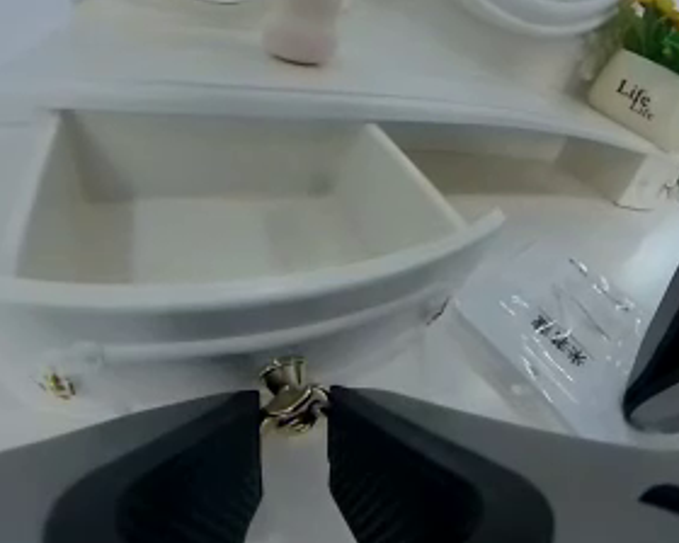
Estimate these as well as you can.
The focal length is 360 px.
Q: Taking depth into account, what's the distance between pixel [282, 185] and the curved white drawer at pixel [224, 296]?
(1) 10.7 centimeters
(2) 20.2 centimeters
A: 1
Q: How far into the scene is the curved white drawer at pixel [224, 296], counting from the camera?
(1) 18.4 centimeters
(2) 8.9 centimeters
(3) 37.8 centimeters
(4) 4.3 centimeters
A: 2
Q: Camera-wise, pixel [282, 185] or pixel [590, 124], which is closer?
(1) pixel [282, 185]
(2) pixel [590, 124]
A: 1
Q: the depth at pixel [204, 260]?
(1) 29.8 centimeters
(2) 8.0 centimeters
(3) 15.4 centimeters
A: 3
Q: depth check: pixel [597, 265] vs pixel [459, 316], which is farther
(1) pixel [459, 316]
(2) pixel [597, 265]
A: 2
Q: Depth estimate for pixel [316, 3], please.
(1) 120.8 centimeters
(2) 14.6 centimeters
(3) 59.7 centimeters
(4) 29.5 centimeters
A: 2
